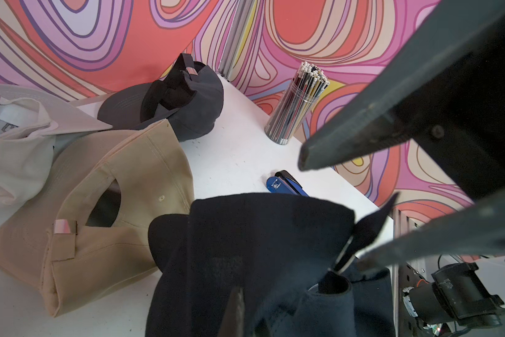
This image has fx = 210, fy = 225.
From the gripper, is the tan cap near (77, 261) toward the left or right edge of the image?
Left.
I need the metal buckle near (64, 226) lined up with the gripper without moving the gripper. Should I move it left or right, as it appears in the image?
Right.
